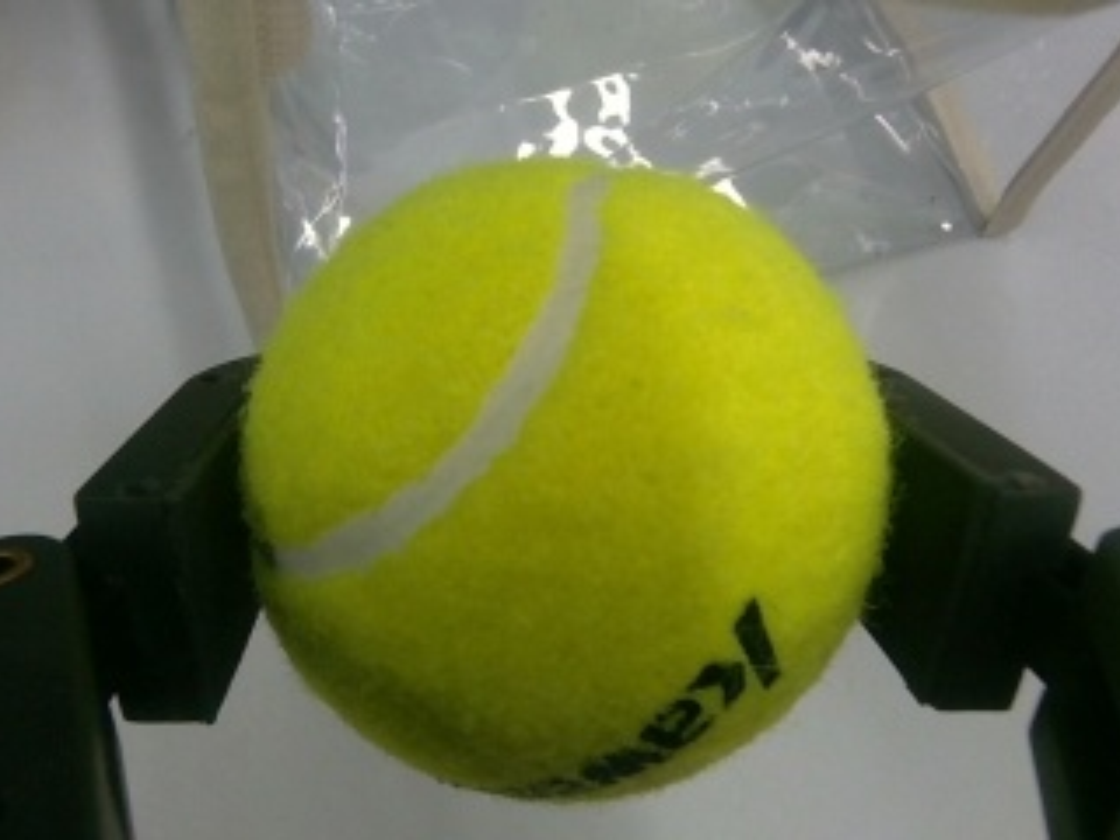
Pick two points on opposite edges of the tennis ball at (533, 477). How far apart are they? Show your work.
Actual size ~ 6.6 cm
Edges: (243, 477), (890, 477)
Apparent size = 890 - 243 = 647 px
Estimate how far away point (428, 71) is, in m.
0.28
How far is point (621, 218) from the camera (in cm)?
7.1
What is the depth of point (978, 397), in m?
0.24
